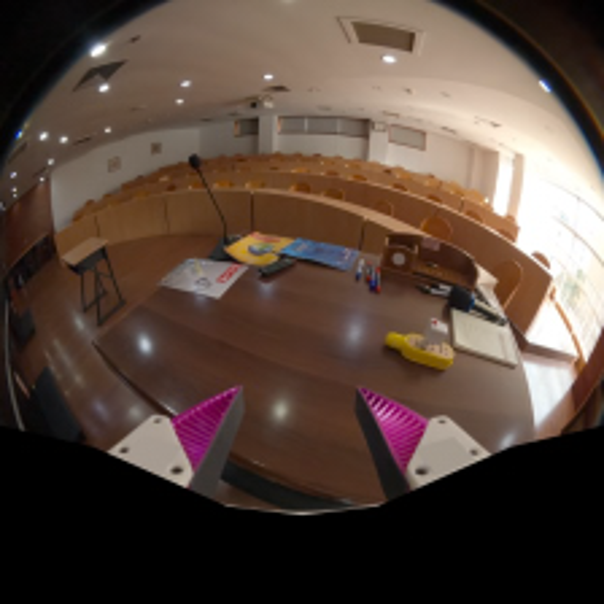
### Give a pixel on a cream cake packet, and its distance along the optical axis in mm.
I can't find the cream cake packet in this picture.

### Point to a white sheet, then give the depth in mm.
(200, 276), 770 mm

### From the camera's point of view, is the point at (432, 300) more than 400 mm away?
yes

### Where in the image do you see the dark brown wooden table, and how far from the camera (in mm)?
(284, 338), 560 mm

